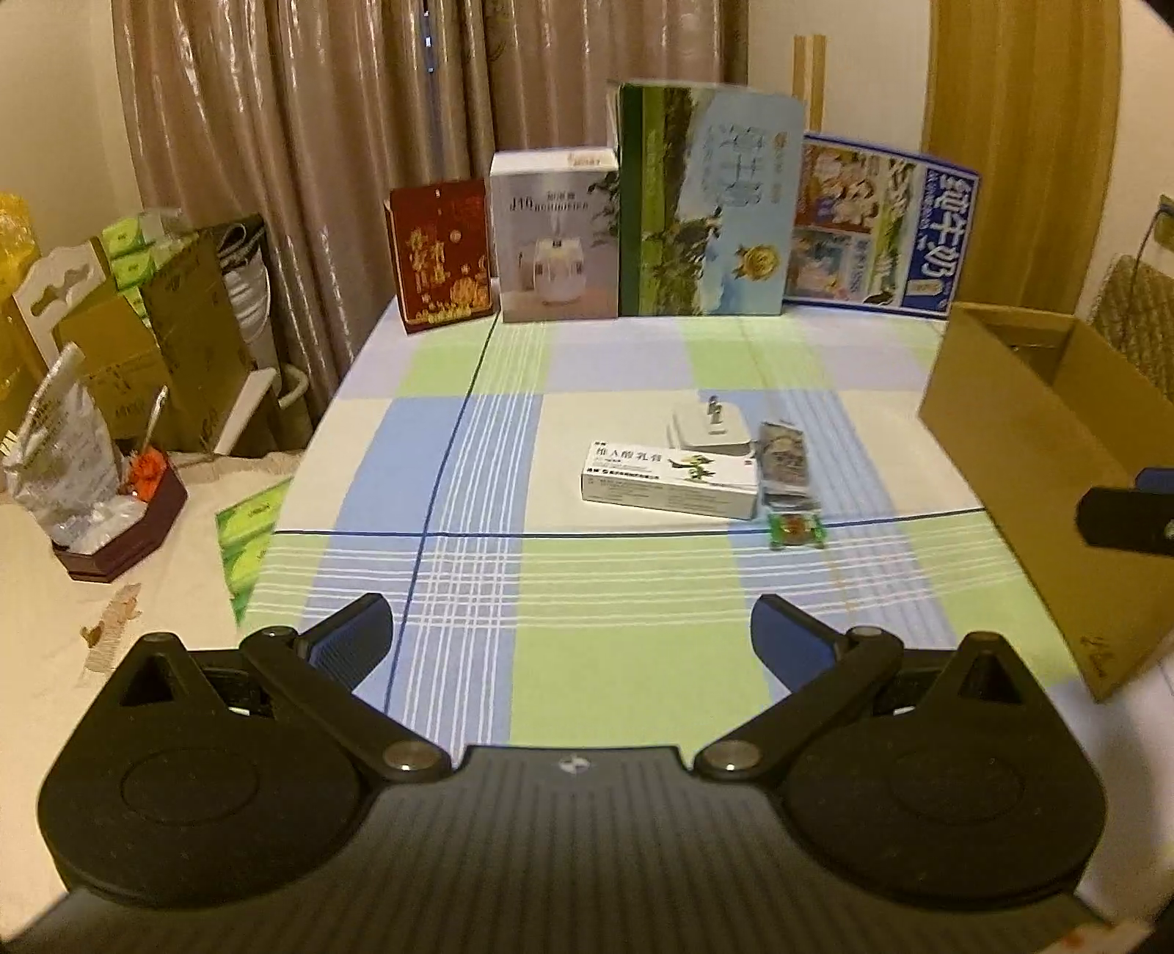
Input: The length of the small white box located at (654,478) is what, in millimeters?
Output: About 125mm.
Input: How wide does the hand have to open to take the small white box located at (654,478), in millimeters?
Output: About 46mm.
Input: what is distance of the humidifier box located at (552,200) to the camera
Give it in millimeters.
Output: About 516mm.
